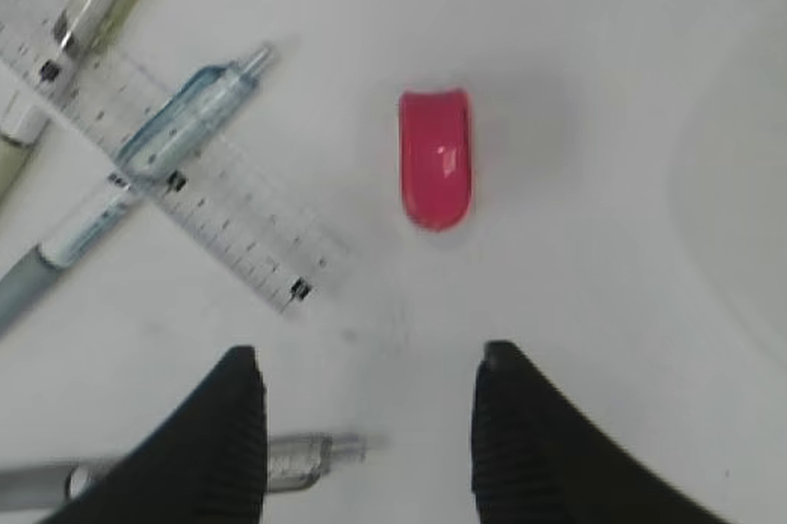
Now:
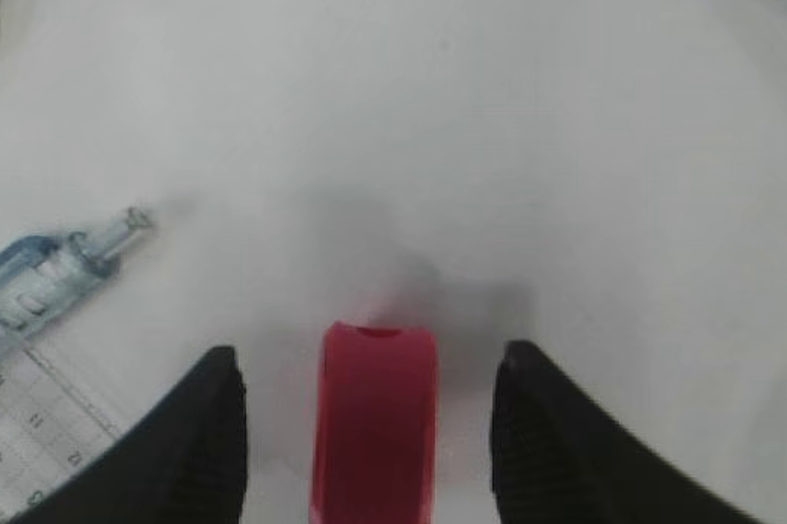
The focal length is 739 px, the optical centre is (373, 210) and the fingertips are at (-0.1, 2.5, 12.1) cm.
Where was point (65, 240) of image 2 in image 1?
[228, 66]
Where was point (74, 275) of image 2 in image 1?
[236, 85]
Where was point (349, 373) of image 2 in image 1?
[416, 115]
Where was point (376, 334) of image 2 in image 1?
[431, 95]
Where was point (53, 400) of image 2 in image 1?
[232, 163]
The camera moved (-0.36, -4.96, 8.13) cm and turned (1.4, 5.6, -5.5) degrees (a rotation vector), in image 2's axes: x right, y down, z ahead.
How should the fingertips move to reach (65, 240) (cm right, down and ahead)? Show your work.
In image 1: (228, 66)
Lens distortion: small
Without the rotation = (228, 66) rotated by (-1.4, -5.6, 5.5) degrees = (166, 65)
Shift in y = 65 - 240 = -175 px
Pixels from centre = 65 - 210 = -145 px
Depth = (focal length * move down - pixels from centre * move ahead) / shift = (739 * (-4.96) - (-145) * 8.13) / (-175) = (-3665.44 - (-1178.85)) / (-175) = -2486.59 / (-175) = 14.2 cm
Right of the camera = (x - centre x) * depth / focal length = (65 - 373) * 14.2 / 739 = -5.9 cm
Down from the camera = (y - centre y) * depth / focal length = (240 - 210) * 14.2 / 739 = 0.6 cm
From the fingertips = (right, down, depth) - fingertips = (-5.9, 0.6, 14.2) - (-0.1, 2.5, 12.1) = (-5.8, -1.9, 2.1) cm
If I closed now, would that point be between the fingertips? no
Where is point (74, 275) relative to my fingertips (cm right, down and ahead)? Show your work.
In image 1: (236, 85)
Lens distortion: small
Without the rotation = (236, 85) rotated by (-1.4, -5.6, 5.5) degrees = (173, 85)
Shift in y = 85 - 275 = -190 px
Pixels from centre = 85 - 210 = -125 px
Depth = (focal length * move down - pixels from centre * move ahead) / shift = (739 * (-4.96) - (-125) * 8.13) / (-190) = (-3665.44 - (-1016.25)) / (-190) = -2649.19 / (-190) = 13.9 cm
Right of the camera = (x - centre x) * depth / focal length = (74 - 373) * 13.9 / 739 = -5.6 cm
Down from the camera = (y - centre y) * depth / focal length = (275 - 210) * 13.9 / 739 = 1.2 cm
From the fingertips = (right, down, depth) - fingertips = (-5.6, 1.2, 13.9) - (-0.1, 2.5, 12.1) = (-5.5, -1.3, 1.8) cm
If I closed now, would that point be between the fingertips? no
